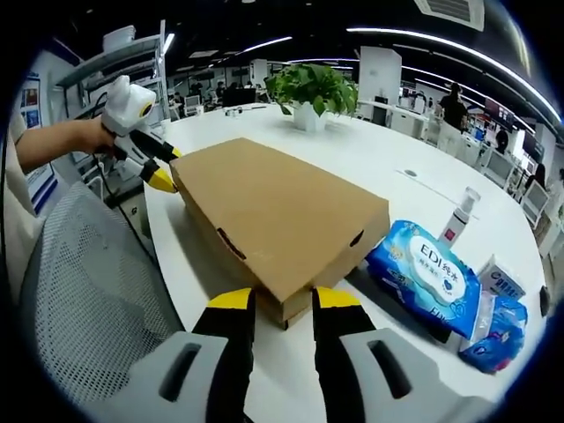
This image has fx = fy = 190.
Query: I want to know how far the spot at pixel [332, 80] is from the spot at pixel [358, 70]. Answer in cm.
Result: About 557.3 cm
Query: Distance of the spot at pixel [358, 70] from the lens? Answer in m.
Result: About 4.129 m
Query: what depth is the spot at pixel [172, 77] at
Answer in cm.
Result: About 430.4 cm
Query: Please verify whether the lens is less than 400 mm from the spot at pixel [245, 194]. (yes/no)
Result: Yes
